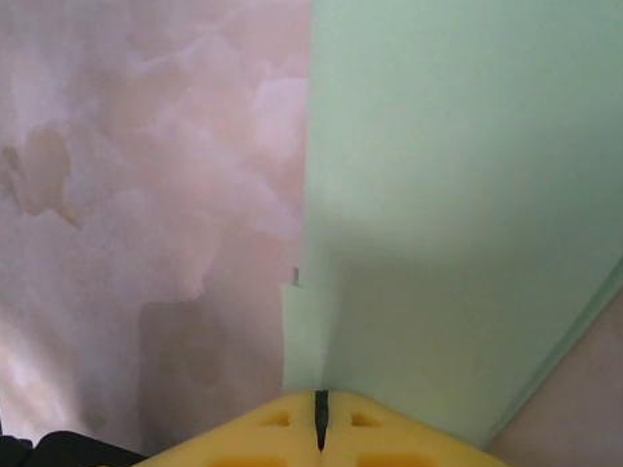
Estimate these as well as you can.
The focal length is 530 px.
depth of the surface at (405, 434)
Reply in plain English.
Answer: Seen from the camera, the surface at (405, 434) lies at a depth of 3.0 inches.
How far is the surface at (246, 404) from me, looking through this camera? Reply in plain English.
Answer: Along the camera's viewing axis, the surface at (246, 404) is 4.4 inches out.
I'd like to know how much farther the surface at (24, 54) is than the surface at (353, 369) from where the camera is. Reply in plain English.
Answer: The depth gap between the surface at (353, 369) and the farther surface at (24, 54) is 2.2 inches.
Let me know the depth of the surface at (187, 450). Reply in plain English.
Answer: Along the camera's viewing axis, the surface at (187, 450) is 2.8 inches out.
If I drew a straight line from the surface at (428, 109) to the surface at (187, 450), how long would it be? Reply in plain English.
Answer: The distance of the surface at (428, 109) from the surface at (187, 450) is about 2.3 inches.
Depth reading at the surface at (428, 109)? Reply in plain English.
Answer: The distance from the camera to the surface at (428, 109) is 3.0 inches.
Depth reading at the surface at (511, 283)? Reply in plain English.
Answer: The estimated depth of the surface at (511, 283) from the camera is 2.8 inches.
